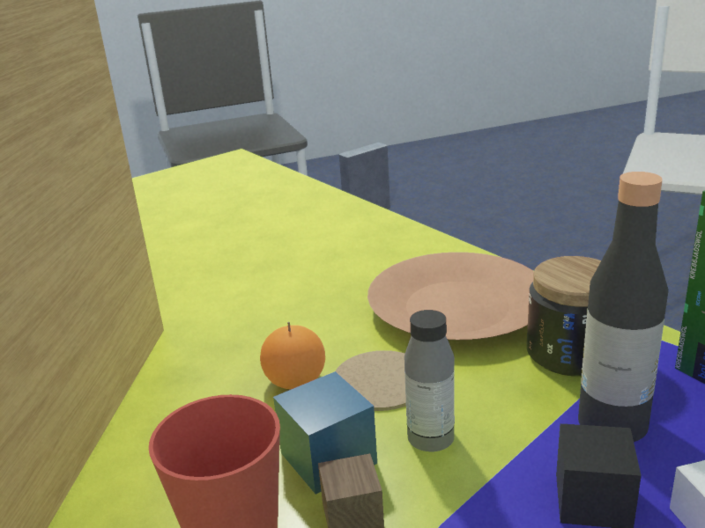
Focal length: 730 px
Compute the norm of the vector from the block @ (x=597, y=476) to the bottle @ (x=626, y=315). 12.8cm.
Work out how far the block @ (x=597, y=476) is from the camera's viewpoint. 53.0cm.
What distance separates the jar @ (x=560, y=313) from point (x=662, y=317)? 11.8cm.
depth from camera for the bottle @ (x=626, y=315) 57.5cm.
Find the real distance, not the image one, between point (x=693, y=271) and point (x=278, y=365). 39.4cm.
For this image, determine the depth of point (x=662, y=317). 58.4cm.
what's the real distance point (x=128, y=252) to point (x=549, y=424) 44.9cm.
Which is farther from the spot the photo was taken from, point (x=693, y=271) or point (x=512, y=320)? Point (x=512, y=320).
